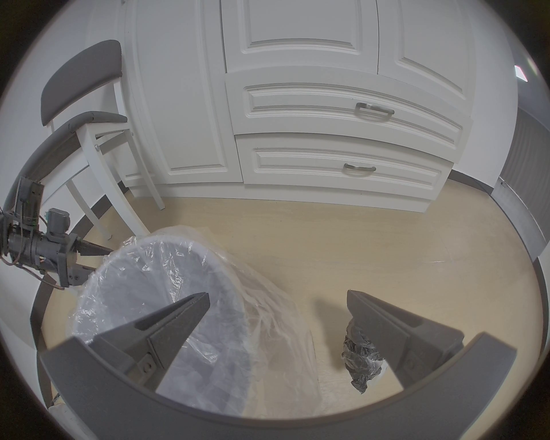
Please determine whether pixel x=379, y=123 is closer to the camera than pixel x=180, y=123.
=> Yep
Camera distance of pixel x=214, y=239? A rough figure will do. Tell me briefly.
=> Looks like 463 millimeters.
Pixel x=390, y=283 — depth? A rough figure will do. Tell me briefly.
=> Looks like 316 millimeters.
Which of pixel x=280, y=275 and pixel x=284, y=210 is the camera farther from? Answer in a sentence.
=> Pixel x=284, y=210 is deeper.
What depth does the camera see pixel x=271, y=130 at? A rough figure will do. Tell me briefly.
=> Approximately 386 millimeters.
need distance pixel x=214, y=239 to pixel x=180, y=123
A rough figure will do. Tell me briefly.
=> Approximately 417 millimeters.
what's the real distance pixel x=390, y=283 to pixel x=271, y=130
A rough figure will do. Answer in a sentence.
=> It comes to 533 millimeters.
